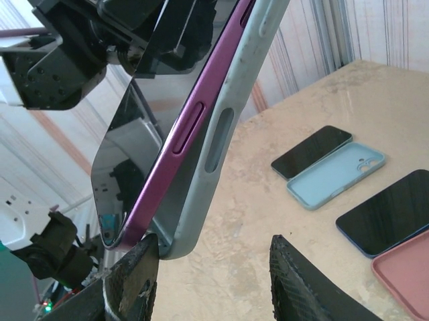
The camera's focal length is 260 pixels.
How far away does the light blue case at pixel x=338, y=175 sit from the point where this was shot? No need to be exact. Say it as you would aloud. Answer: Forty-three centimetres
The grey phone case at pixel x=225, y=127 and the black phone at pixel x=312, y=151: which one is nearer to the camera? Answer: The grey phone case
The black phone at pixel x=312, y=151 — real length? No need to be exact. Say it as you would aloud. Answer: Fifteen centimetres
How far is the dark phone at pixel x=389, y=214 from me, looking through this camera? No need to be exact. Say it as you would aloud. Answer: Thirty-four centimetres
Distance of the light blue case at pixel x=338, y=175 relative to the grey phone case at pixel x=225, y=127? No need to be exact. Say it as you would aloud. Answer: Thirty-nine centimetres
